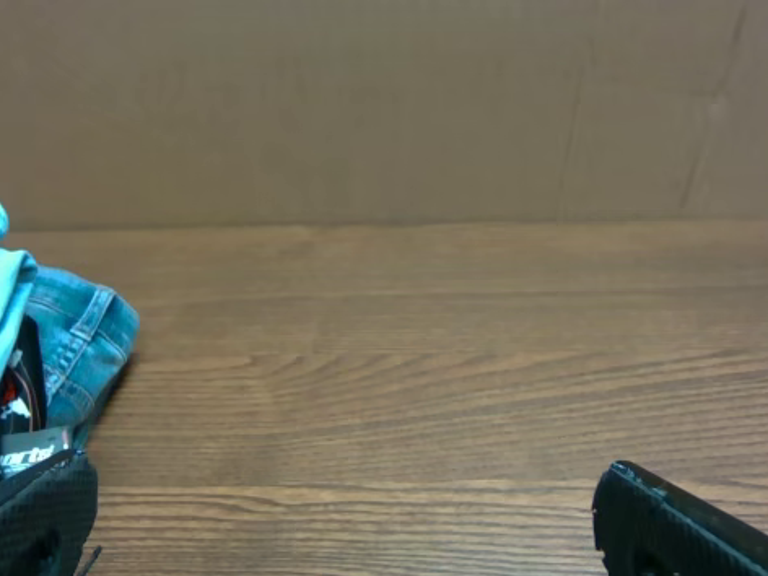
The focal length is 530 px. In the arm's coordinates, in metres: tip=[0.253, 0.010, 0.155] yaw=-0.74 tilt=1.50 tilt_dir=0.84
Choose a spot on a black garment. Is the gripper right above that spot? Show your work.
Black garment: pixel (21, 440)
Where the gripper would land: below the image
Gap right in the image ~ -0.158 m
Gap up in the image ~ 0.115 m
Image right, in the arm's axes = (cos(yaw), sin(yaw)) = (cos(-0.74), sin(-0.74)) = (0.738, -0.674)
Image up, in the arm's axes = (-sin(yaw), cos(yaw)) = (0.674, 0.738)
Move = gap right * image right + gap up * image up = -0.158 * (0.738, -0.674) + 0.115 * (0.674, 0.738) = (-0.039, 0.191) m
New position = tip + move = (0.253, 0.010) + (-0.039, 0.191) = (0.214, 0.201) m
Distance to move = sqrt((-0.039)**2 + 0.191**2) = 0.195 m
Lined up (within 0.02 m)? 0.195 >= 0.02, so no
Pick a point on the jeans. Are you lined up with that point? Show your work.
Jeans: pixel (80, 332)
Where the gripper would land: below the image
Gap right in the image ~ -0.173 m
Gap up in the image ~ 0.212 m
Image right, in the arm's axes = (cos(yaw), sin(yaw)) = (cos(-0.74), sin(-0.74)) = (0.738, -0.674)
Image up, in the arm's axes = (-sin(yaw), cos(yaw)) = (0.674, 0.738)
Move = gap right * image right + gap up * image up = -0.173 * (0.738, -0.674) + 0.212 * (0.674, 0.738) = (0.015, 0.273) m
New position = tip + move = (0.253, 0.010) + (0.015, 0.273) = (0.268, 0.283) m
Distance to move = sqrt(0.015**2 + 0.273**2) = 0.273 m
Lined up (within 0.02 m)? 0.273 >= 0.02, so no
